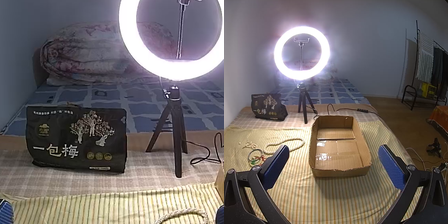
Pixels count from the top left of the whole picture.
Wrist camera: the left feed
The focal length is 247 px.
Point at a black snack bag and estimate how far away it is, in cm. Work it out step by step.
Pixel: (77, 141)
Endpoints: (74, 169), (78, 107)
Size in the image = sqrt((78 - 74)^2 + (169 - 107)^2) = 62 px
True size ≈ 14.0 cm
Distance = focal length * true size / size in the image = 247 * 14.0 / 62 = 55.8 cm
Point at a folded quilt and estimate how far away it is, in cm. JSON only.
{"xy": [87, 53], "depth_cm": 118.6}
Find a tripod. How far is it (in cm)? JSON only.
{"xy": [176, 123], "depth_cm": 54.0}
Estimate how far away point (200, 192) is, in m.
0.478
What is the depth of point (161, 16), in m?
1.530
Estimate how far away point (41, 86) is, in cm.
124.6
